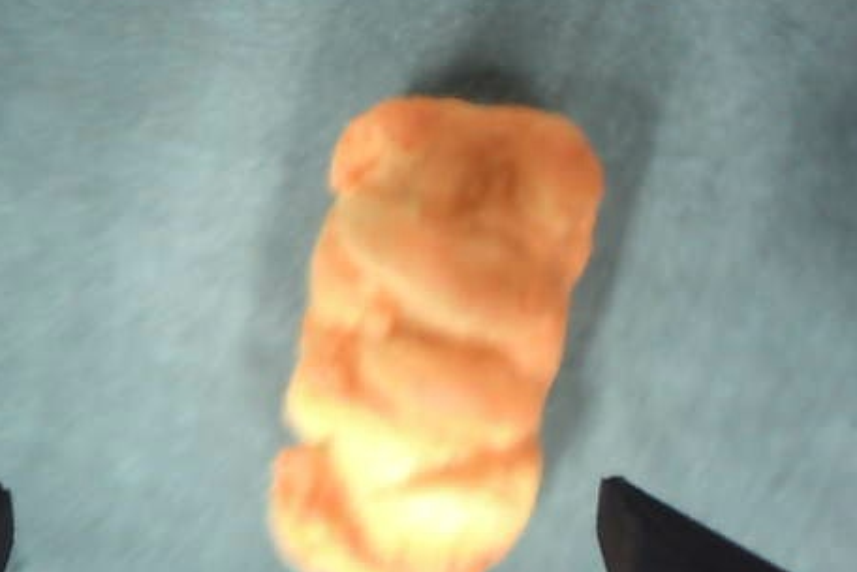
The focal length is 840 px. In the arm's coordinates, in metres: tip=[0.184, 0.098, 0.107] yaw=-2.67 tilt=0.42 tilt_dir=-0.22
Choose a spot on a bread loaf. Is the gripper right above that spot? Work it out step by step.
Bread loaf: pixel (438, 349)
Spot straight below the gripper: (384, 430)
Offset right in the picture ≈ 0.010 m
Offset up in the picture ≈ 0.016 m
Picture right, in the arm's axes = (cos(yaw), sin(yaw)) = (cos(-2.67), sin(-2.67)) = (-0.891, -0.454)
Picture up, in the arm's axes = (-sin(yaw), cos(yaw)) = (0.454, -0.891)
Move = offset right · picture right + offset up · picture up = 0.010 · (-0.891, -0.454) + 0.016 · (0.454, -0.891) = (-0.002, -0.019) m
Target = tip + move = (0.184, 0.098) + (-0.002, -0.019) = (0.182, 0.079) m
Length of the move = √((-0.002)² + (-0.019)²) = 0.019 m
Lined up (within 0.02 m)? 0.019 < 0.02, so yes
